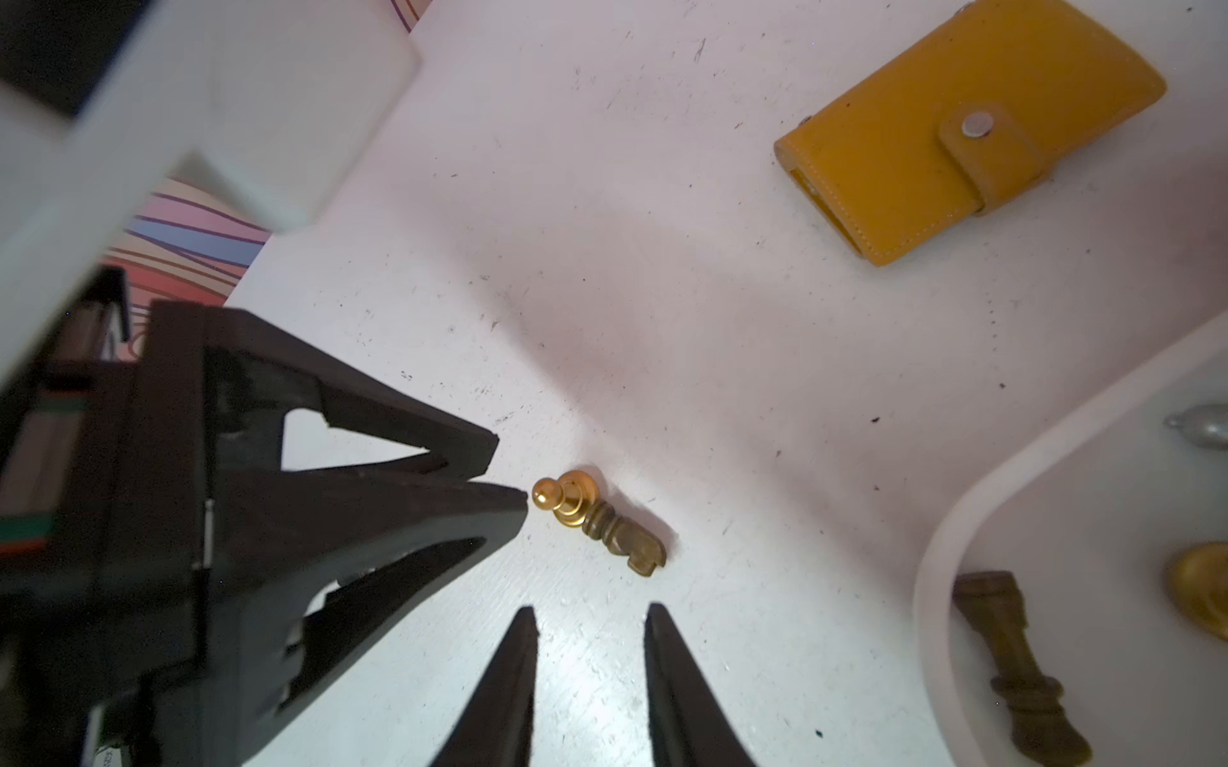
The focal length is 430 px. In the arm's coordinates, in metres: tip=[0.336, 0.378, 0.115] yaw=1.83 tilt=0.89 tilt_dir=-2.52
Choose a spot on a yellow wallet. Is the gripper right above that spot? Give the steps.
Yellow wallet: pixel (957, 126)
Going straight down, the gripper lands at: (690, 590)
Error right in the picture ≈ 0.124 m
Error up in the picture ≈ 0.168 m
Picture right, in the arm's axes = (cos(yaw), sin(yaw)) = (cos(1.83), sin(1.83)) = (-0.256, 0.967)
Picture up, in the arm's axes = (-sin(yaw), cos(yaw)) = (-0.967, -0.256)
Move = error right × picture right + error up × picture up = 0.124 × (-0.256, 0.967) + 0.168 × (-0.967, -0.256) = (-0.194, 0.077) m
New position = tip + move = (0.336, 0.378) + (-0.194, 0.077) = (0.142, 0.455) m
Length of the move = √((-0.194)² + 0.077²) = 0.209 m
Lined up (within 0.02 m)? 0.209 ≥ 0.02, so no
